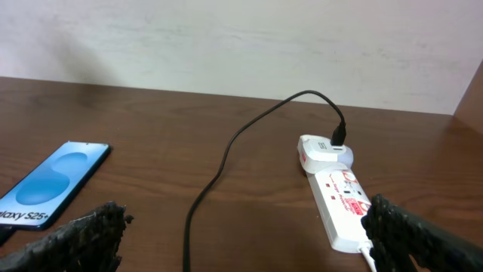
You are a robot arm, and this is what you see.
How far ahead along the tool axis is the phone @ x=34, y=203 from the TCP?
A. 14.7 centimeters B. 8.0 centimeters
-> A
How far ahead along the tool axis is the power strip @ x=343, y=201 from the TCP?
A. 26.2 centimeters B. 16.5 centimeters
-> B
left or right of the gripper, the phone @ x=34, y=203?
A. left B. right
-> A
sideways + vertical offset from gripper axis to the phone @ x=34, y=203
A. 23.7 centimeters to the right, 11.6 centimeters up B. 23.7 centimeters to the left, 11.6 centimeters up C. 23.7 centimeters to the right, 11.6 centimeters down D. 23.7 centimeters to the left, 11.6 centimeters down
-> D
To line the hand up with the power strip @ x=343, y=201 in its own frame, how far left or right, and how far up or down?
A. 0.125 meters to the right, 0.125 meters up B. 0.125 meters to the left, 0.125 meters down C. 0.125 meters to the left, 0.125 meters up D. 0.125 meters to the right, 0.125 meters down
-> D
